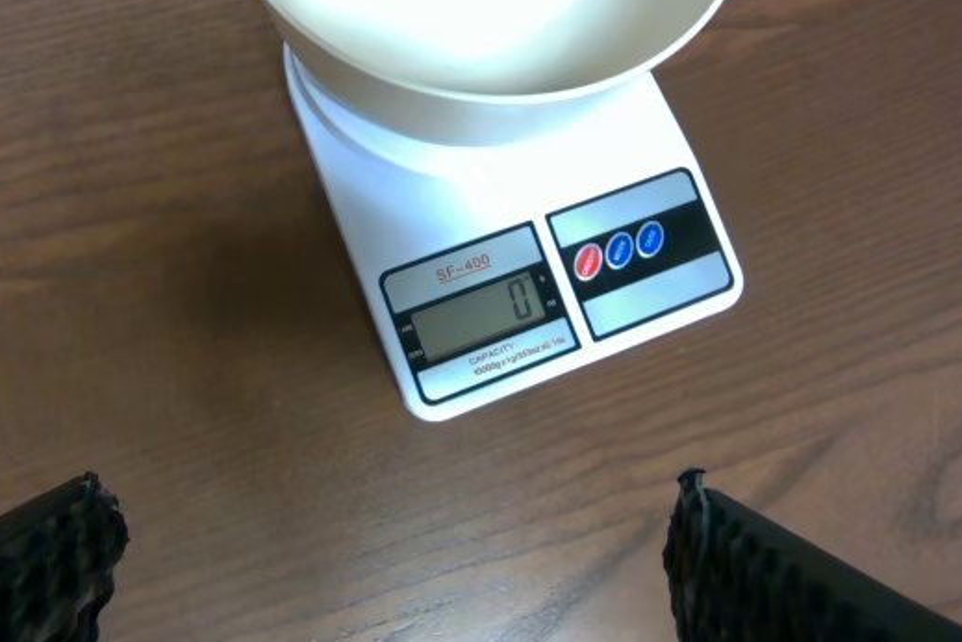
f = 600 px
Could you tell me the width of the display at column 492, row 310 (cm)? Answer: 2.0 centimeters
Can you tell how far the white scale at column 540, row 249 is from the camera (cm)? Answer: 24.4 centimeters
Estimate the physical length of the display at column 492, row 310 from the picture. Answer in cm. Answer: 5.0 centimeters
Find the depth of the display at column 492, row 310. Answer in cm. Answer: 24.0 centimeters
